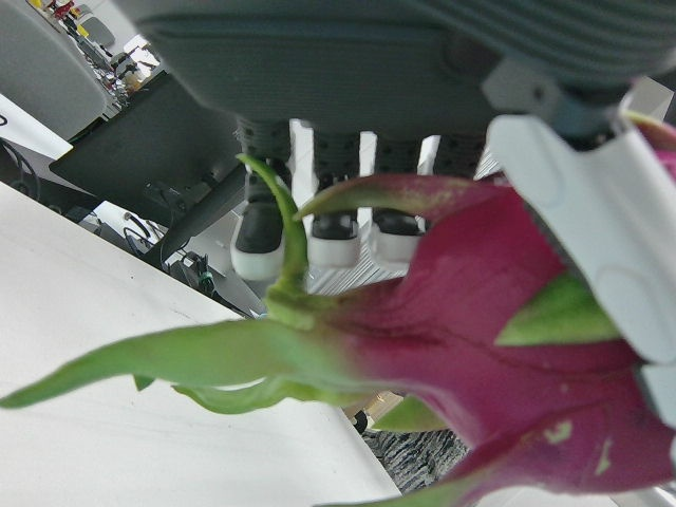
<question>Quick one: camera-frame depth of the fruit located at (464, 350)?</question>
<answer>10.6 centimeters.</answer>
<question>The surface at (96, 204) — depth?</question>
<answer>98.2 centimeters.</answer>
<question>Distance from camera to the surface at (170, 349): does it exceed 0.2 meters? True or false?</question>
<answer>False.</answer>
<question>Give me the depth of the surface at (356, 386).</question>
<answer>11.7 centimeters.</answer>
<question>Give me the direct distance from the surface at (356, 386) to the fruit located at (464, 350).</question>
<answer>2.8 centimeters.</answer>
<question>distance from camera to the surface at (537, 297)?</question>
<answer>9.9 centimeters.</answer>
